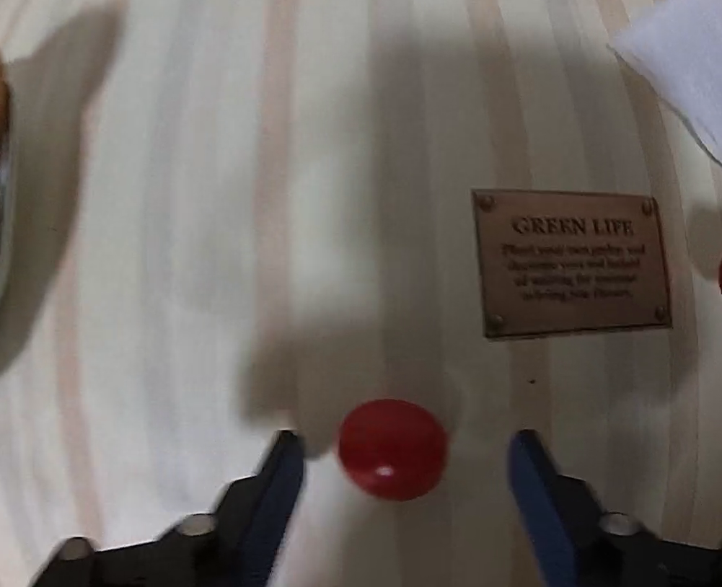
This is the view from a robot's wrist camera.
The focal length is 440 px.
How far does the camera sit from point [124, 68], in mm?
about 148 mm
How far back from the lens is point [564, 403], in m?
about 0.130 m
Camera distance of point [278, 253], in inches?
about 5.4 in
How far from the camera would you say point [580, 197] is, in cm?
about 13.8 cm
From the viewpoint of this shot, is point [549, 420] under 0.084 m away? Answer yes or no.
no
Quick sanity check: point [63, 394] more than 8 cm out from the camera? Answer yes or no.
yes
